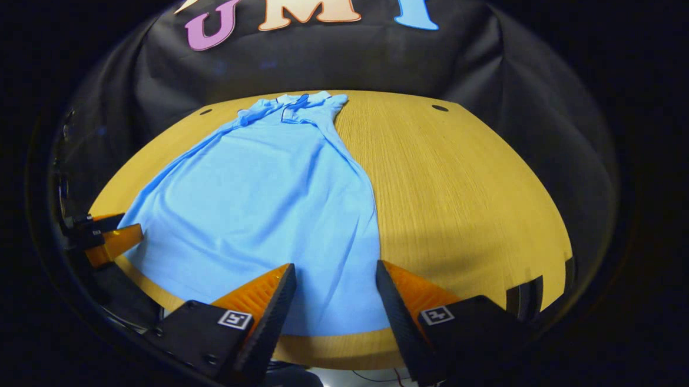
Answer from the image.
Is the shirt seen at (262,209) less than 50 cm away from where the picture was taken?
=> yes
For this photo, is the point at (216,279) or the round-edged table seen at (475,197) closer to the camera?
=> the point at (216,279)
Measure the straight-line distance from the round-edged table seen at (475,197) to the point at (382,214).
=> approx. 14.6 cm
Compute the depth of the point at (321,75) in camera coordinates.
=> approx. 54.4 cm
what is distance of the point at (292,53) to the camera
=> approx. 46.0 cm
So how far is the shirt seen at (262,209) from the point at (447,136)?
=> approx. 38.2 cm
